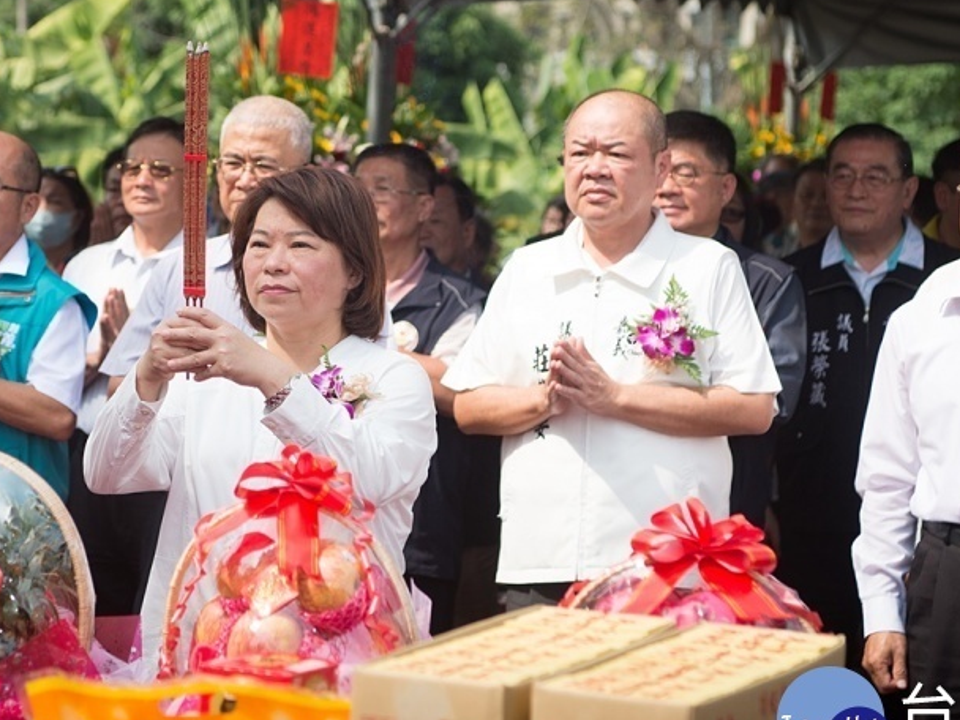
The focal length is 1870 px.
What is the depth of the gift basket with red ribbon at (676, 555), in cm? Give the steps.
Edge pixels: (561, 602), (819, 616)
Real span ≈ 33.5 cm
Span in pixels = √((819 − 561)² + (616 − 602)²) = 258 px
Depth = focal length × real span / span in pixels = 1870 × 33.5 / 258 = 242.8 cm
